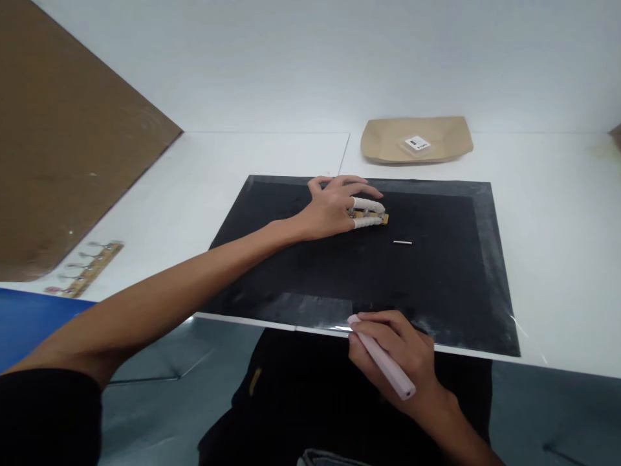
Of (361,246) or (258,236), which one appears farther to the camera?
(361,246)

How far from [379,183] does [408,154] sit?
9.8 cm

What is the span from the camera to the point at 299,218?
26.7 centimetres

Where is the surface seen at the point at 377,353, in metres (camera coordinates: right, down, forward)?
(0.066, 0.156, 0.192)

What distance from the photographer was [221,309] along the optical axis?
322 millimetres

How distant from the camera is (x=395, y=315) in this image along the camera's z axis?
214 millimetres

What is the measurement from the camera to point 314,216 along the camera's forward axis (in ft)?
0.855

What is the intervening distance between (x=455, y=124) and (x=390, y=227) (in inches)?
10.88

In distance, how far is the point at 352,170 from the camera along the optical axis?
392 mm

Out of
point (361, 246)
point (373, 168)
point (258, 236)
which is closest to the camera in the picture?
point (258, 236)

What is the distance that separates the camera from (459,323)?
0.223 metres

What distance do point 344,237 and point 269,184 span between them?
207 millimetres

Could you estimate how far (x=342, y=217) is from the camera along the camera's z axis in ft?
0.839

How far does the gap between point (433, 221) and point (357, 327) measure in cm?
22.3

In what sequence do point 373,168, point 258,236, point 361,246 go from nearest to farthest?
1. point 258,236
2. point 361,246
3. point 373,168

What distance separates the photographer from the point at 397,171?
36.2 cm

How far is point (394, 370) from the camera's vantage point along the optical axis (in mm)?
172

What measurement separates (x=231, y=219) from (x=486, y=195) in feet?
1.427

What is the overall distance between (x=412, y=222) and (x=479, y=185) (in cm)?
14.5

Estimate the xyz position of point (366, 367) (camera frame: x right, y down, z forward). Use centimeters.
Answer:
(5.6, 17.8, 19.9)

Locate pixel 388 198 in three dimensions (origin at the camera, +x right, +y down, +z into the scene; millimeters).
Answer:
(134, -78, 330)
